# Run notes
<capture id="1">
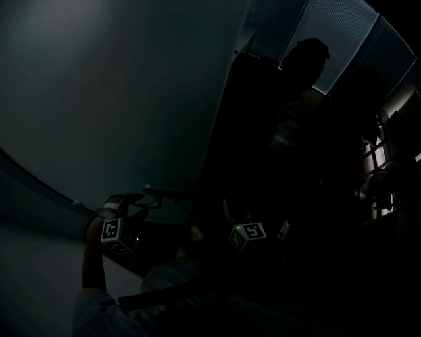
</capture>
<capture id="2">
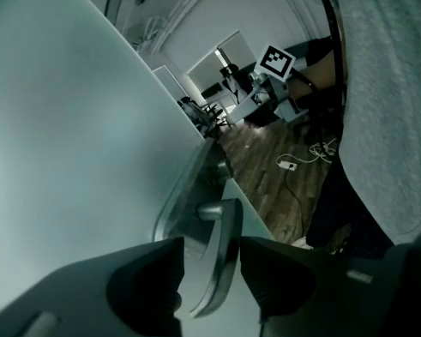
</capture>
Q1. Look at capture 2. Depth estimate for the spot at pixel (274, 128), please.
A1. Approximately 1.90 m.

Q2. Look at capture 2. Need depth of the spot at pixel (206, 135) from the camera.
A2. 2.95 m.

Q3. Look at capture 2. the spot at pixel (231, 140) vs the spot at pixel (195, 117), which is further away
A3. The spot at pixel (195, 117), I'd say.

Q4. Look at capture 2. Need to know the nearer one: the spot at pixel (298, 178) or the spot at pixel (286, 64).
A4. The spot at pixel (286, 64), I think.

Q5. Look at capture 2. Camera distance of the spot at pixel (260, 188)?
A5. It's about 1.29 m away.

